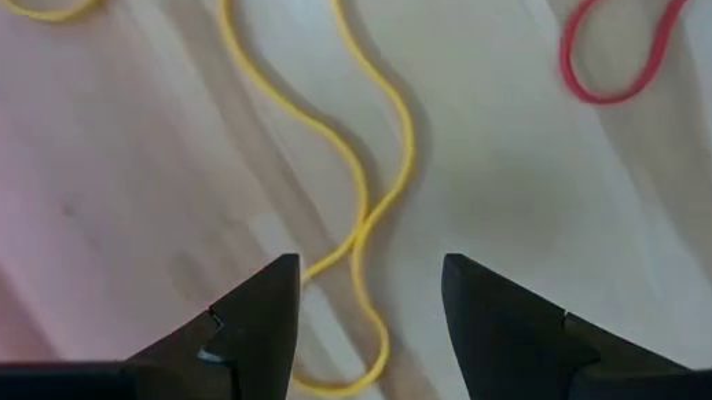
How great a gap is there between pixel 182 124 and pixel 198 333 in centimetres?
8.4

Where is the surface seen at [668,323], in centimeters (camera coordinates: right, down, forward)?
(9.7, 3.8, 14.0)

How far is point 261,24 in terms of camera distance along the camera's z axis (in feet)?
0.417

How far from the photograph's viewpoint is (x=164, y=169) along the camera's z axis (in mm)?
135

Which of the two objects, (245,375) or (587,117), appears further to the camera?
(587,117)

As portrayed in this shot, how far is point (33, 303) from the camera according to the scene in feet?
0.468

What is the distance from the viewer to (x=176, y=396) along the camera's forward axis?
0.040 metres

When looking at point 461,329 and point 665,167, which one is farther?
point 665,167

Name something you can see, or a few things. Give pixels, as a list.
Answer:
- red band (624,32)
- long yellow rubber band (356,164)

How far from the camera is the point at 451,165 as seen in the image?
0.436ft

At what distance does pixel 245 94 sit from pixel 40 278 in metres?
0.092

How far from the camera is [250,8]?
12.6cm

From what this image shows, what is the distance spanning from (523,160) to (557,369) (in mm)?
80

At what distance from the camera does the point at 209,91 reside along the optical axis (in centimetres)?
13.0

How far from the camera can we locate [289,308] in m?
0.089

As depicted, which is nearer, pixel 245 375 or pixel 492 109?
pixel 245 375

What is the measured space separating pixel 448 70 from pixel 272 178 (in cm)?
6.0

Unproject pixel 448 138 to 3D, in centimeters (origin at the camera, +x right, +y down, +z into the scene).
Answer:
(2.7, -1.8, 13.2)
